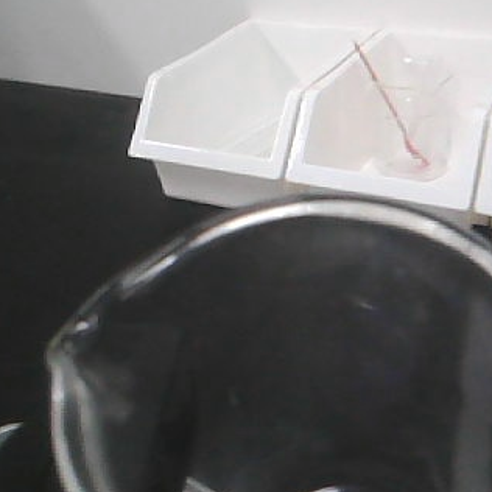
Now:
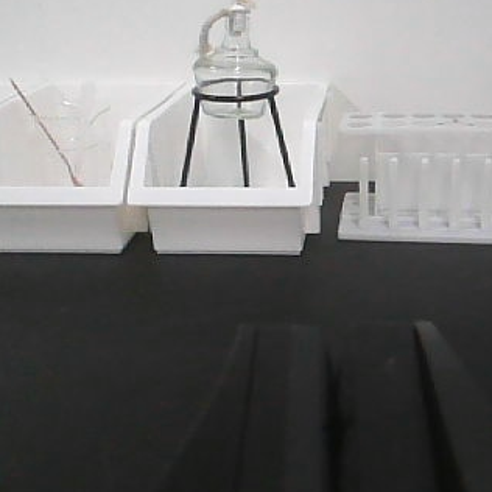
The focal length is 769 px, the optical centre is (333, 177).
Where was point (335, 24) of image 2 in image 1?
out of view
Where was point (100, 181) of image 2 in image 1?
[434, 150]
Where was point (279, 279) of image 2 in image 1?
out of view
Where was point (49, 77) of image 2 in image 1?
[387, 23]
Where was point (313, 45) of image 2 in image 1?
out of view
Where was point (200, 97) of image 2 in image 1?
out of view
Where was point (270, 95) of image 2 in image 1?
out of view
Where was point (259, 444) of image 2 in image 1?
on the gripper
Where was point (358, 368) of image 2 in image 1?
on the gripper
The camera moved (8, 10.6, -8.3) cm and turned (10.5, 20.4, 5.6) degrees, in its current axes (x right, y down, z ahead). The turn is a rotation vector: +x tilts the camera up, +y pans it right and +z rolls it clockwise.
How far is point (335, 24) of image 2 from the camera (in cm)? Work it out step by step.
Match in image 1: out of view, so can't triangulate
Estimated depth ≈ 80.7 cm
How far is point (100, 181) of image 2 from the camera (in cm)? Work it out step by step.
Match in image 1: (434, 150)
Lens distortion: small
With the camera's turn undone = (434, 150) rotated by (-10.5, -20.4, -5.6) degrees = (160, 298)
Shift in y = 298 − 181 = 117 px
Pixels from centre = 298 − 177 = 121 px
Depth = (focal length × move down − pixels from centre × move ahead) ÷ shift = (769 × 10.6 − 121 × (-8.3)) ÷ 117 = (8151.4 − (-1004.3)) ÷ 117 = 9155.7 ÷ 117 = 78.3 cm
